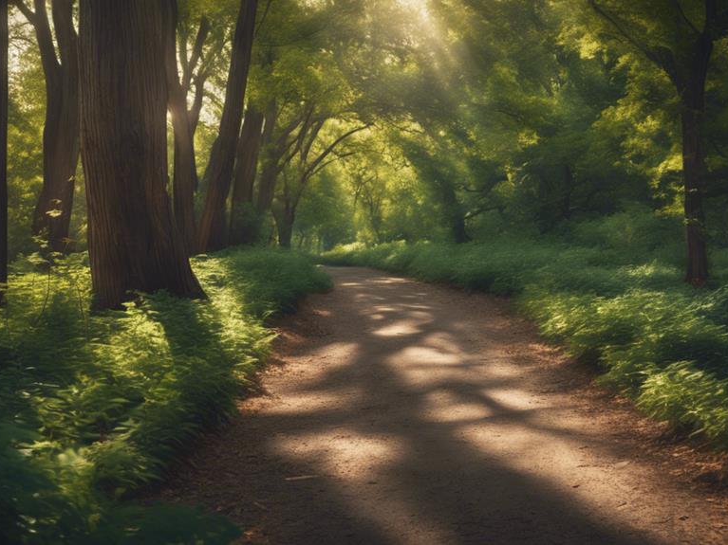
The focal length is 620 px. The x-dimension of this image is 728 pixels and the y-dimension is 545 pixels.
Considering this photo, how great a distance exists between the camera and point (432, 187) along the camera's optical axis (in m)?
29.1

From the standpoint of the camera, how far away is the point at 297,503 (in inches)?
169

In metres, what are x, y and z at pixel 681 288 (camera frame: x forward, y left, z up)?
(11.32, -5.85, -0.30)

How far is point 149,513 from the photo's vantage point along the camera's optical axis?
10.0ft

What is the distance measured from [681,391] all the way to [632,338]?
2360 mm

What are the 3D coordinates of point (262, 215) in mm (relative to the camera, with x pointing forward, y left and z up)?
(22255, 3600, 2025)

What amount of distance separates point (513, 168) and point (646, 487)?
23014 mm

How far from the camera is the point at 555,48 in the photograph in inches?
938

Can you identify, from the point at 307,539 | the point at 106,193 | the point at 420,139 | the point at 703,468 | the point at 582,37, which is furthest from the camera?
the point at 420,139

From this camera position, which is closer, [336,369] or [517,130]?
[336,369]

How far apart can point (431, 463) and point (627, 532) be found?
162cm

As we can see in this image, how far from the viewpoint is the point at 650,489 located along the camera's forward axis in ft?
14.1

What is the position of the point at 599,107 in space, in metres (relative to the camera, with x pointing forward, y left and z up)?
(23.37, -8.91, 6.25)

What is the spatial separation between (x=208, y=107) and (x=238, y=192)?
1121cm

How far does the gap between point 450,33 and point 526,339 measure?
40.2 ft

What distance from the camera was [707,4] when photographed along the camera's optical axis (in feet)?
37.8

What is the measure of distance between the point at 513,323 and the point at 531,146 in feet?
49.0

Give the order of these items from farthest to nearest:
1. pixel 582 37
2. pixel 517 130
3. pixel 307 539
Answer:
pixel 517 130 → pixel 582 37 → pixel 307 539

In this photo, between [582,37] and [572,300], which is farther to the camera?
[582,37]

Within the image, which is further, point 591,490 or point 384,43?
point 384,43

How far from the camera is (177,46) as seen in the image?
20.8 metres

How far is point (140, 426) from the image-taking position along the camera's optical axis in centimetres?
456

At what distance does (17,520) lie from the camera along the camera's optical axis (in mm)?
2534
